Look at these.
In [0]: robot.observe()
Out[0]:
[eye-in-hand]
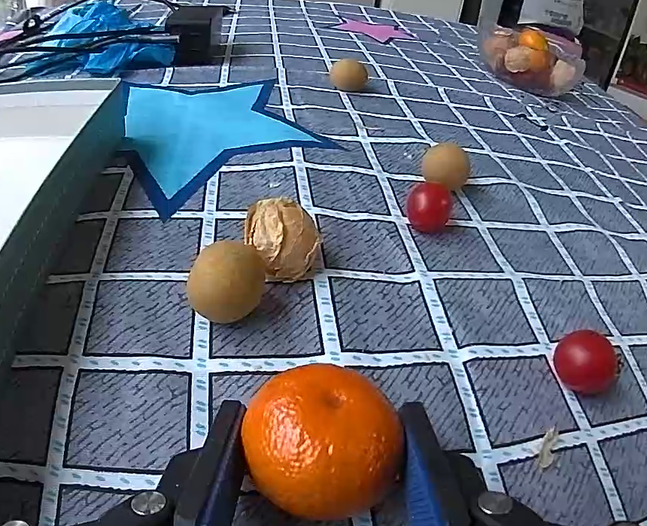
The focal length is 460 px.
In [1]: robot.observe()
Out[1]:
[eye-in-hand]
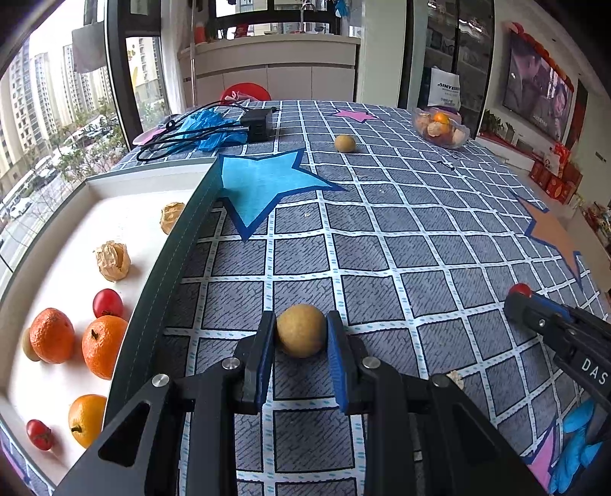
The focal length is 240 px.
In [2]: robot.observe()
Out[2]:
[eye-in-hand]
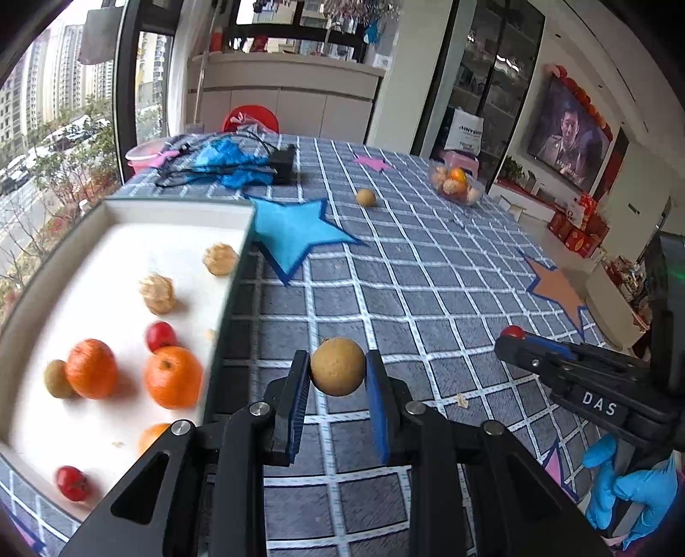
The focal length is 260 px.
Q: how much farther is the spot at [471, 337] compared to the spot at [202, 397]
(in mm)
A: 107
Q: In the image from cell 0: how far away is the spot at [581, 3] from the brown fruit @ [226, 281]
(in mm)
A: 1988
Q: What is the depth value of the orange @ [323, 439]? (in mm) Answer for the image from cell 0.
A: 90
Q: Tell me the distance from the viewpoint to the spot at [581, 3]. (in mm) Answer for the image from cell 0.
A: 1437
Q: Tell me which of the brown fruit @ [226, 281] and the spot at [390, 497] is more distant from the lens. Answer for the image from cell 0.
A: brown fruit @ [226, 281]
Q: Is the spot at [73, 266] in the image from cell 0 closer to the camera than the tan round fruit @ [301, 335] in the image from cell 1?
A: No.
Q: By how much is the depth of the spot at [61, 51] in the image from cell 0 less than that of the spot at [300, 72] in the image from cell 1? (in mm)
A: 832
